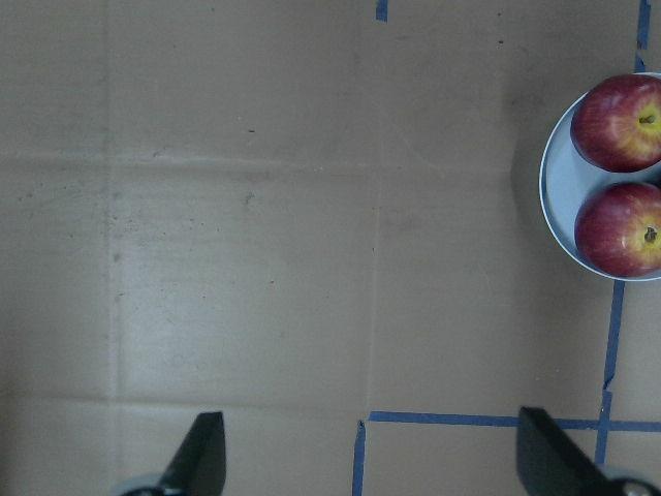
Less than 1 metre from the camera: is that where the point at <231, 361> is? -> Yes
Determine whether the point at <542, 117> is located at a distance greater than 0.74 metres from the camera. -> No
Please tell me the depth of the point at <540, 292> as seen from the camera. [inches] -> 17.9 inches
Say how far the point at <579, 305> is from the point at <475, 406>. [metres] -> 0.139 metres
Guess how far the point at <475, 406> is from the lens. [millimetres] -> 468 millimetres
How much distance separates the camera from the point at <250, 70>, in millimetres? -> 435 millimetres
